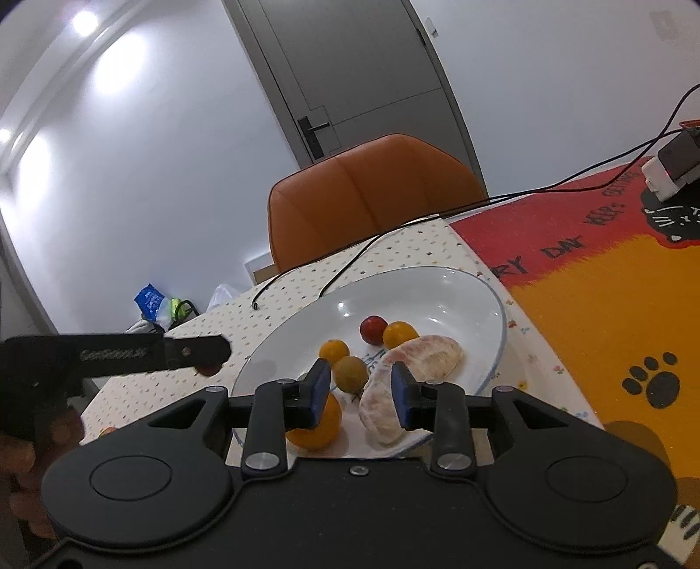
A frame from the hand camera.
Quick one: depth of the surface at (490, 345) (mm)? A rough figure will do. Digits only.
172
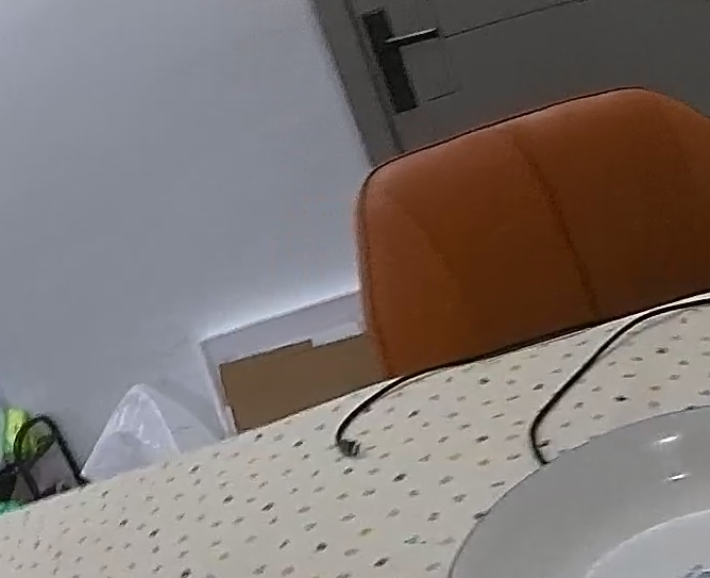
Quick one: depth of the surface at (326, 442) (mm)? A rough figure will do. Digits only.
539
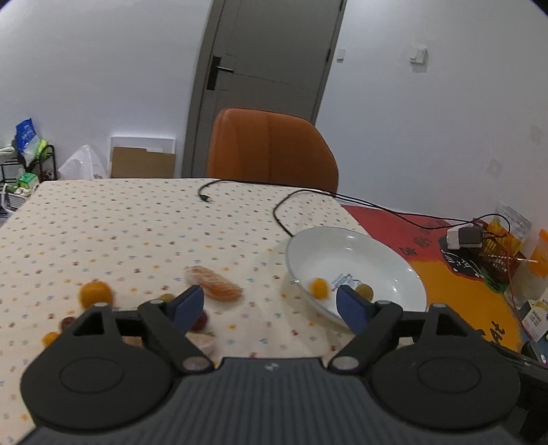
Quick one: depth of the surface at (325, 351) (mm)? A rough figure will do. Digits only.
234
